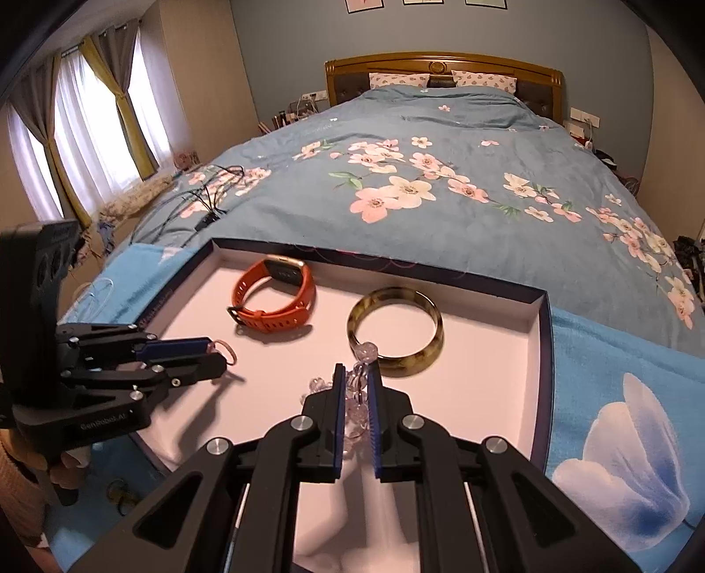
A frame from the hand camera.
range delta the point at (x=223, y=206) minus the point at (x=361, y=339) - 18.4 inches.
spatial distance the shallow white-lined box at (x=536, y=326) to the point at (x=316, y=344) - 5.8 inches.
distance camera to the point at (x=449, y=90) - 47.8 inches.
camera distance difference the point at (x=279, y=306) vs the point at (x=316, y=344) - 1.1 inches.
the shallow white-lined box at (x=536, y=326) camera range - 5.8 inches.
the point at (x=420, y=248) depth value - 13.6 inches.
